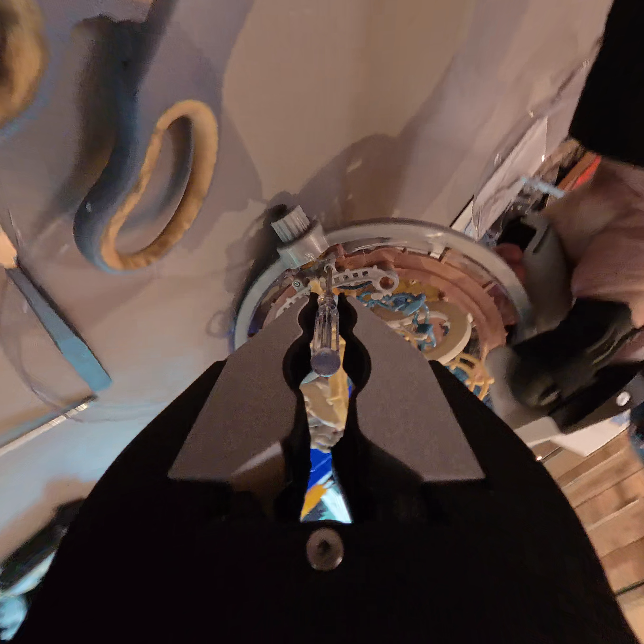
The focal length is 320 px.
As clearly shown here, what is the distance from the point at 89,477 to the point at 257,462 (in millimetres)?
261

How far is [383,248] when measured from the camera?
186 mm

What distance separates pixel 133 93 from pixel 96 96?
2.1 cm

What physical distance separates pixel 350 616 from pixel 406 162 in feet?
0.859

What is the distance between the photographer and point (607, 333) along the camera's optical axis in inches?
6.49

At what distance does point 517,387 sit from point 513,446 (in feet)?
0.449

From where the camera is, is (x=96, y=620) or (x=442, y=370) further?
(x=442, y=370)

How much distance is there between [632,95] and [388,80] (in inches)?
4.50

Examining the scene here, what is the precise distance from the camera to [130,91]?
93mm

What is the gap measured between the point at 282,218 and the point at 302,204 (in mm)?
30

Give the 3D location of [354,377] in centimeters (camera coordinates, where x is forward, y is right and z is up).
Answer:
(10.7, 1.1, -1.9)

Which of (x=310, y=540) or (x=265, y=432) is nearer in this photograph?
(x=310, y=540)

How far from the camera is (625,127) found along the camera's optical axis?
15.4 centimetres

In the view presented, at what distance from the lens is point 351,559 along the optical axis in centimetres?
4.8

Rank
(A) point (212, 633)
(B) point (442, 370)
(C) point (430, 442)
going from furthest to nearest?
1. (B) point (442, 370)
2. (C) point (430, 442)
3. (A) point (212, 633)

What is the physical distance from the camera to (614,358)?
0.607 ft

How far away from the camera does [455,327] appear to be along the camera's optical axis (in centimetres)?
16.9

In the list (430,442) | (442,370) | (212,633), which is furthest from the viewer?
(442,370)

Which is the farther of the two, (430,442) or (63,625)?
(430,442)

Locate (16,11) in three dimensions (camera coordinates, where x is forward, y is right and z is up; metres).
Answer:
(0.067, -0.061, 0.062)

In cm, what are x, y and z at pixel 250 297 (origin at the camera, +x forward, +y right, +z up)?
(21.2, -4.6, 1.5)

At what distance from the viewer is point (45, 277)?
0.128m

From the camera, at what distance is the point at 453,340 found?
164mm
